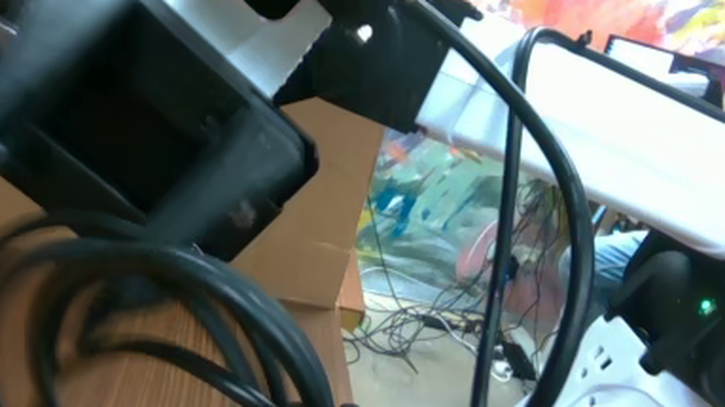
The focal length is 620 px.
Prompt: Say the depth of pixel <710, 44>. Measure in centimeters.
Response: 241.0 cm

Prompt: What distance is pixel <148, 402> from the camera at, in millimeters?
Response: 662 mm

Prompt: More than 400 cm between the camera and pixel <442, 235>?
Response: no

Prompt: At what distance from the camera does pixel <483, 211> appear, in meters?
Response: 2.658 m

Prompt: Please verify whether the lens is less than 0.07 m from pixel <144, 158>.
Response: no

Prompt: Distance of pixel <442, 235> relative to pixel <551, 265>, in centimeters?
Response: 46.8 cm

